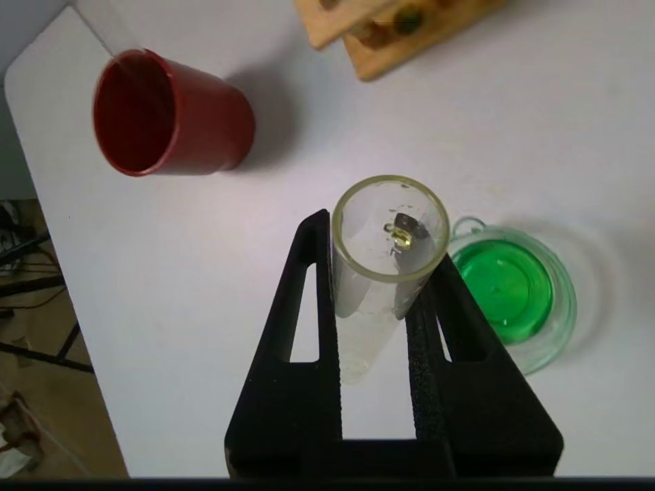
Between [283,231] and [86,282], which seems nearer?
[283,231]

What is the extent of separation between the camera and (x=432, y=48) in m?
0.290

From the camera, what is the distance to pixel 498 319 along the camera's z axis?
28.7 cm

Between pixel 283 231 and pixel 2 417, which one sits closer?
pixel 283 231

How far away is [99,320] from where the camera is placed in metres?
0.466

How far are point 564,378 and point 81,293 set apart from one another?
1.515 feet

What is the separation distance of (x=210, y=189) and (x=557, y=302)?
0.280 meters

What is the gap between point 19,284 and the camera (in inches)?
52.24

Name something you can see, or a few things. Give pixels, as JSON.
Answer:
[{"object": "almost empty test tube", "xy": [382, 272]}]

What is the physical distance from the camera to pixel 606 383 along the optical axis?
0.867 feet

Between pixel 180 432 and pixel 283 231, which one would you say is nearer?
pixel 283 231

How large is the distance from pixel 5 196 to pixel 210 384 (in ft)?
2.427

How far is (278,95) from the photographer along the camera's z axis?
0.343 meters

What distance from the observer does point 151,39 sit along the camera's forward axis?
1.290 feet

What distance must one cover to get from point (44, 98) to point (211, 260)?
0.904 ft

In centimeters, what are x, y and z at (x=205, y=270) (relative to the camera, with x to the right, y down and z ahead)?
(-11.0, 2.2, 39.4)

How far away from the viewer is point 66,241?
0.476 m

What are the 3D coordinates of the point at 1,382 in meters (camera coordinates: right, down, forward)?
(-1.517, 0.639, 2.027)
